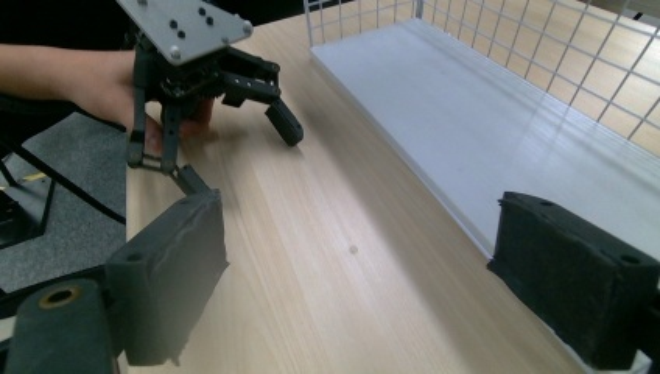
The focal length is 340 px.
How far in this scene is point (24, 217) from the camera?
3.983ft

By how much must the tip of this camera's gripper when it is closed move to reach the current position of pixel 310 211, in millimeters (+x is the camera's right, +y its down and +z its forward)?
(-23, 12, 149)

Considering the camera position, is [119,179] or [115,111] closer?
[115,111]

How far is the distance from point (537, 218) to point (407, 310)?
140 mm

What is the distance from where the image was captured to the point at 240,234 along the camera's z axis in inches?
9.93

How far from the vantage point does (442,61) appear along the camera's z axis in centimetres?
36.9

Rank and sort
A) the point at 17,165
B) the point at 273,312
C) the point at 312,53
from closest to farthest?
the point at 273,312 → the point at 312,53 → the point at 17,165

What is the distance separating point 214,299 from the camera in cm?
21.9

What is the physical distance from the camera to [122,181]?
1.29m

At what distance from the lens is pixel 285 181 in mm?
285

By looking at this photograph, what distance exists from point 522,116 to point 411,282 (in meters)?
0.19

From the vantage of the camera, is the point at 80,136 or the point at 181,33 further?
the point at 80,136

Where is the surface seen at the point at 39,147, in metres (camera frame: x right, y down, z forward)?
(-1.286, -0.174, 1.489)

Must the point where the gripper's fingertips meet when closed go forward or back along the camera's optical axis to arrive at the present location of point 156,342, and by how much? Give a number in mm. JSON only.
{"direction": "back", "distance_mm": 45}

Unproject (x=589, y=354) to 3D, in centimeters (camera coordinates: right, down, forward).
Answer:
(5.2, 3.4, 6.8)

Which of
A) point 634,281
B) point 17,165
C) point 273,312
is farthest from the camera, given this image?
point 17,165

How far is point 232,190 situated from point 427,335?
183 mm

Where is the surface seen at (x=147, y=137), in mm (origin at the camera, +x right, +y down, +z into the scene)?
(-135, -36, 249)

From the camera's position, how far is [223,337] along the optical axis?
0.20 metres

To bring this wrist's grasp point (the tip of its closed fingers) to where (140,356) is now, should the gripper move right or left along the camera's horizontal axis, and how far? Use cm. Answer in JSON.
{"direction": "left", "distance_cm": 4.7}

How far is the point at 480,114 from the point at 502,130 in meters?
0.03

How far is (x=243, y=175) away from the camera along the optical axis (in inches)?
11.59

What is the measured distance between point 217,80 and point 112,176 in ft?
4.25

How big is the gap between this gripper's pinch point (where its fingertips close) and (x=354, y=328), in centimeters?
11.5

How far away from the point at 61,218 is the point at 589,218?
5.007 ft

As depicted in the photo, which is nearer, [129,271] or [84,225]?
[129,271]

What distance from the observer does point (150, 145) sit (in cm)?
25.2
